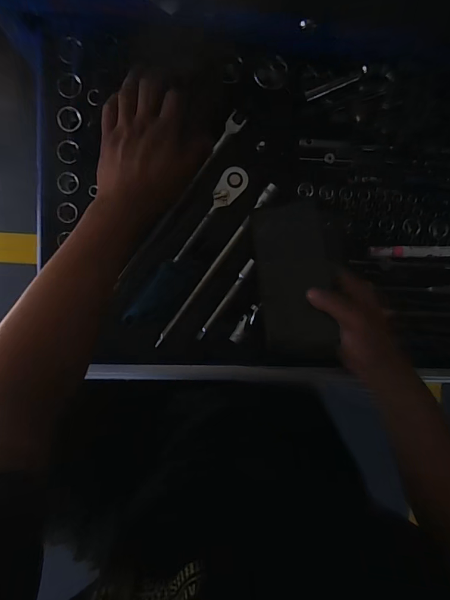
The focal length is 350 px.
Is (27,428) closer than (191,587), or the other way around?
(191,587)

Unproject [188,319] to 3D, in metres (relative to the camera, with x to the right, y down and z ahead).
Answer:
(-0.046, 0.025, 0.438)

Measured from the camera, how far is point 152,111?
0.38 meters

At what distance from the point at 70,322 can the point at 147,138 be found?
8.27 inches

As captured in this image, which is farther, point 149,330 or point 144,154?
point 149,330

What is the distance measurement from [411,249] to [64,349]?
41.8 centimetres

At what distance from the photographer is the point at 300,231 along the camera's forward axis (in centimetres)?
40.5

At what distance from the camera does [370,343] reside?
364 mm

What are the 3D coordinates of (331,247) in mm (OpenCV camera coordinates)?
(127, -62, 409)

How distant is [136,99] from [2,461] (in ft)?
1.21

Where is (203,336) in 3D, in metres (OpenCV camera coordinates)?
(-0.027, 0.046, 0.438)

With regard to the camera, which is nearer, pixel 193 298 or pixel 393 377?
pixel 393 377

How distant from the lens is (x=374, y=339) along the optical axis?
0.37m

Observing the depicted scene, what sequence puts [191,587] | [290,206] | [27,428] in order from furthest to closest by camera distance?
1. [290,206]
2. [27,428]
3. [191,587]

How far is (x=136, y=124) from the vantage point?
0.38 metres

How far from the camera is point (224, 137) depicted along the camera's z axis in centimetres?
42.5

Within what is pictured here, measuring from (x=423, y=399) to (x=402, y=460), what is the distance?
8.0cm

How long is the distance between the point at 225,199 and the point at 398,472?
38.1 cm

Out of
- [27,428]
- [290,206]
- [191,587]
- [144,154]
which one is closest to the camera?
[191,587]

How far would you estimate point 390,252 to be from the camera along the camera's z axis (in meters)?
0.43

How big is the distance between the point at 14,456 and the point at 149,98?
368mm

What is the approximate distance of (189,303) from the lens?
1.434 feet

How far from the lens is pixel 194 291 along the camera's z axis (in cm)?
43.7
